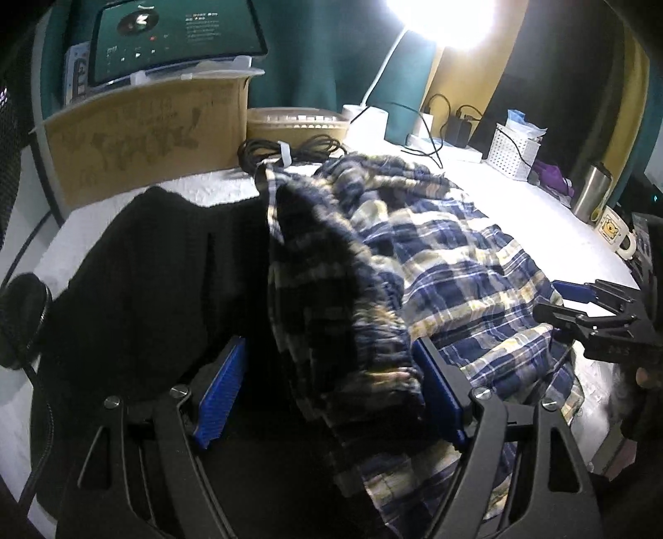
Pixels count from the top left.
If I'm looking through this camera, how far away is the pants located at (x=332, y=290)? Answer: About 9.9 centimeters.
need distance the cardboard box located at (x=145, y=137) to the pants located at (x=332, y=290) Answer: About 29.2 centimeters.
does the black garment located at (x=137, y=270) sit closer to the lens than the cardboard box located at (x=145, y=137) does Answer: Yep.
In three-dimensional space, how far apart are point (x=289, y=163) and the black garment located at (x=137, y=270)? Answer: About 23.4 centimeters.
